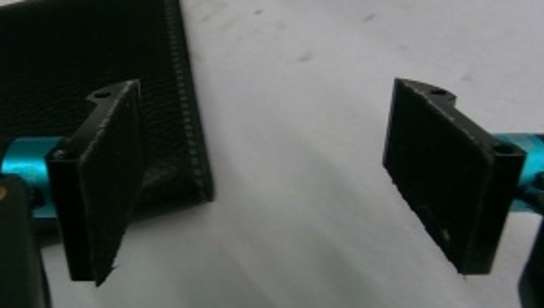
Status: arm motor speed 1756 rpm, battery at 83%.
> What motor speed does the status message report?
1756 rpm
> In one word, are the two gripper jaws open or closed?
Open
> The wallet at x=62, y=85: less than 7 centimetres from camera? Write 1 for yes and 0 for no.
0
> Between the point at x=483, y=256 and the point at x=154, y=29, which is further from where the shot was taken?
point at x=154, y=29
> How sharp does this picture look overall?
It looks rather soft and a little grainy.
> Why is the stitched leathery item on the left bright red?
It's black, not red.
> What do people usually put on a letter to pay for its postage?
A stamp
